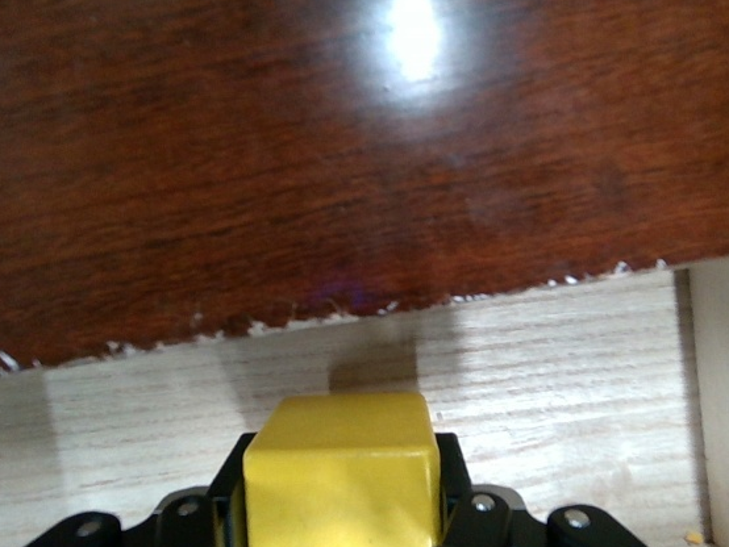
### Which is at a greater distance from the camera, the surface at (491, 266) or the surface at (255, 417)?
surface at (255, 417)

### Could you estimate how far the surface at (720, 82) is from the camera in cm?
9.4

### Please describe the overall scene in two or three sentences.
A black gripper holds a yellow block above a pale, wood-grained surface that appears to be the inside of a drawer. A glossy, dark reddish-brown wooden panel with a chipped edge fills the upper part of the view and reflects a bright light. A pale side wall is visible at the right.

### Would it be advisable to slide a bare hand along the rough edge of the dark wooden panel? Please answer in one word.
No

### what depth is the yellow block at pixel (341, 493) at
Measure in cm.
12.7

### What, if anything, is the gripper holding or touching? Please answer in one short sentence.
The gripper is holding a yellow block.

